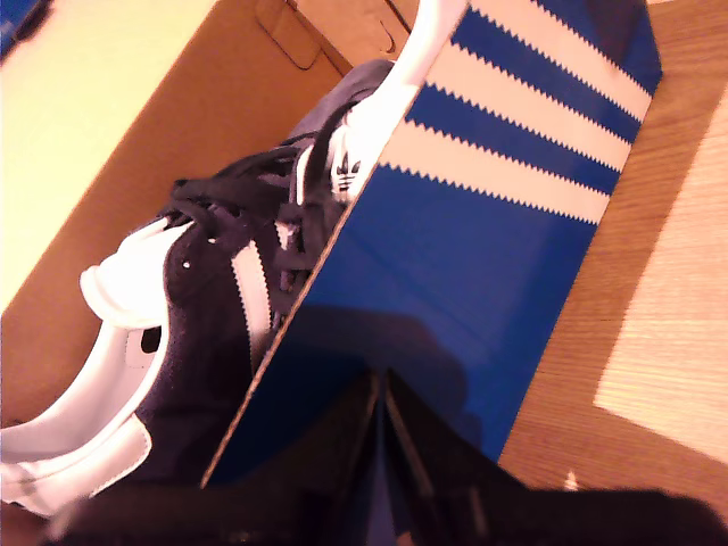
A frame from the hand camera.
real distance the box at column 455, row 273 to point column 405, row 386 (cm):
3.9
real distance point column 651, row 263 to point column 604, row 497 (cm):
16.5
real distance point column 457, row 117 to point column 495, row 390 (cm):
9.5
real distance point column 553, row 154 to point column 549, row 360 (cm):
8.0
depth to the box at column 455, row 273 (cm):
14.4
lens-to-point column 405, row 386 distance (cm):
11.8
